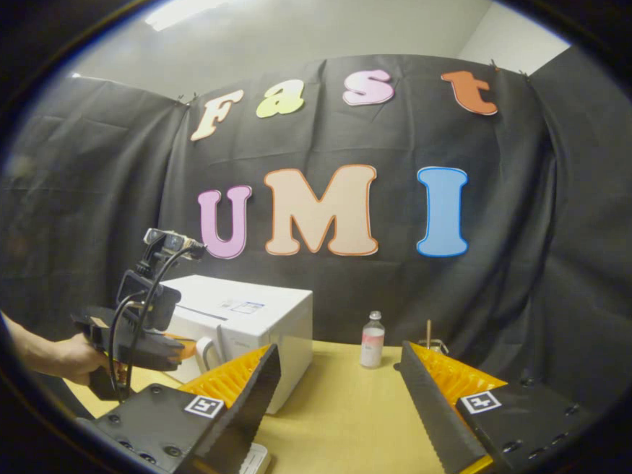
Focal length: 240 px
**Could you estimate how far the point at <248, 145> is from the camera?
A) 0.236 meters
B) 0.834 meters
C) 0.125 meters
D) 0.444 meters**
B

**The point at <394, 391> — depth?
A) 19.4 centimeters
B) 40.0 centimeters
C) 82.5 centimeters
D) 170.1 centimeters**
B

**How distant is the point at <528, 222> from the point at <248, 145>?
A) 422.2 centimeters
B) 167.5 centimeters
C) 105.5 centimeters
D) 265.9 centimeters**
C

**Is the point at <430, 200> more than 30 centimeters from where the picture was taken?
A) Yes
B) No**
A

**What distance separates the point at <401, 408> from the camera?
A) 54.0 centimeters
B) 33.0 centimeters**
B

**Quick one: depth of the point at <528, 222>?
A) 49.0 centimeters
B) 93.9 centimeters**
A

